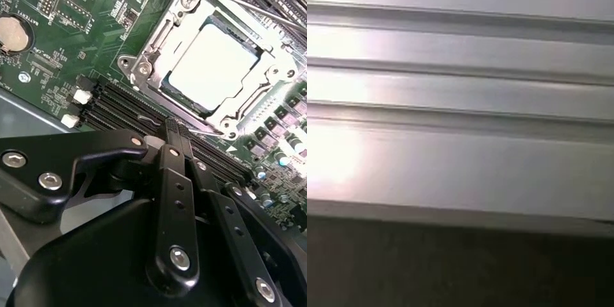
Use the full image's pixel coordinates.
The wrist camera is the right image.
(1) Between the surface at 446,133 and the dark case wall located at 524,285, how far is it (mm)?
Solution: 202
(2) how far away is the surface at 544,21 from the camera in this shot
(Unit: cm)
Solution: 22.3
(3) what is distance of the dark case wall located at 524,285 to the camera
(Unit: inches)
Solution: 1.3
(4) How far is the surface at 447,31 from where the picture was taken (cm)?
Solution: 23.0
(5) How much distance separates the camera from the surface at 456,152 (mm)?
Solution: 233
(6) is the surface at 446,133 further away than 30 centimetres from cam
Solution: nope
